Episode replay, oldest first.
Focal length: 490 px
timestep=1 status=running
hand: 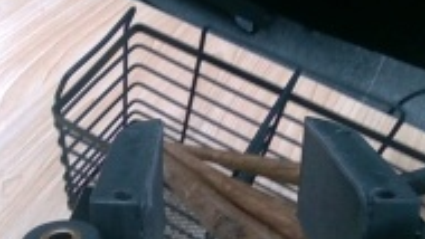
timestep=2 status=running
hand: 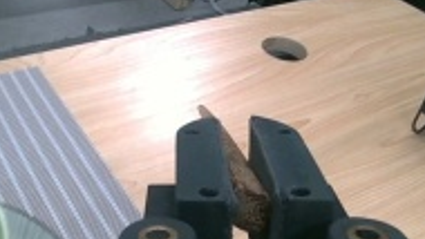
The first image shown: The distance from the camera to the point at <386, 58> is 1.458 metres.
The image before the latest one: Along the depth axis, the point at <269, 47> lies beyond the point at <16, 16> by 0.960 metres.
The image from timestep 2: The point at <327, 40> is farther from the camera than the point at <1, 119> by 0.182 metres.
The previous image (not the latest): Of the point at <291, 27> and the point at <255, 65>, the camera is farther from the point at <291, 27>.
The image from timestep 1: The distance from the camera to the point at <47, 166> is 0.357 metres.
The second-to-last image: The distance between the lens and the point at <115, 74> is 0.433 metres.
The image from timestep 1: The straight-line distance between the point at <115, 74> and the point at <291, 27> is 1.128 metres.
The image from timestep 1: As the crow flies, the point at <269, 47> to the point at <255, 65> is 0.971 metres.
